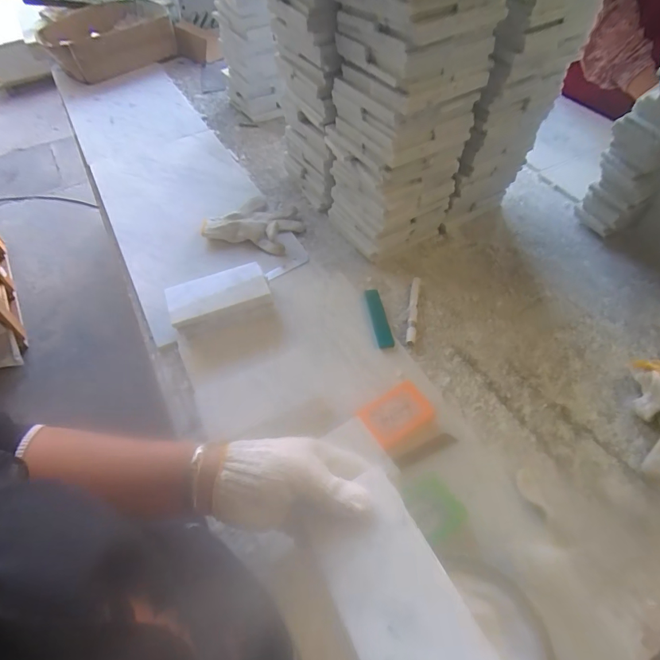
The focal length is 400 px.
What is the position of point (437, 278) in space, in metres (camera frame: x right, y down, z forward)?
(0.190, -0.090, 0.714)

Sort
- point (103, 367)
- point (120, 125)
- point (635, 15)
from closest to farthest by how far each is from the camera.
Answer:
point (635, 15) < point (120, 125) < point (103, 367)

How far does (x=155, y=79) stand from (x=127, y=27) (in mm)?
278

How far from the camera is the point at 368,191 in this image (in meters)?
0.667

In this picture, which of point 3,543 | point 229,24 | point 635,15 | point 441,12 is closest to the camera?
point 3,543

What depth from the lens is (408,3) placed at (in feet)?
1.505

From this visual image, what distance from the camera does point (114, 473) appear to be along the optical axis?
320mm

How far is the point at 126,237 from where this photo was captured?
78.7 cm

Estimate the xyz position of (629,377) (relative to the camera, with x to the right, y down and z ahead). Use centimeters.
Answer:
(43.0, 6.9, 58.4)

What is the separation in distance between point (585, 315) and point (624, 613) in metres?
0.408

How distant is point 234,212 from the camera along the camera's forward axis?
0.814m

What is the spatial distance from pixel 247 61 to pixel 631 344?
981mm

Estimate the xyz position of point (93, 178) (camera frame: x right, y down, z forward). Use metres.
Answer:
(-0.546, -0.350, 0.930)

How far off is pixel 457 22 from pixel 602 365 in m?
0.510

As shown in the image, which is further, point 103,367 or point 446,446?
point 103,367

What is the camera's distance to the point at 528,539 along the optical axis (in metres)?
0.454

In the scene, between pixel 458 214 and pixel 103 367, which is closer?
pixel 458 214

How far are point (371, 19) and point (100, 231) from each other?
185.4cm

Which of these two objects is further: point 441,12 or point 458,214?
point 458,214

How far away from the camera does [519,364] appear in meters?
0.608

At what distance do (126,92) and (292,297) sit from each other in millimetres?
914

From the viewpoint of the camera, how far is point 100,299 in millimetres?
1780

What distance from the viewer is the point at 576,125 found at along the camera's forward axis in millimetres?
936
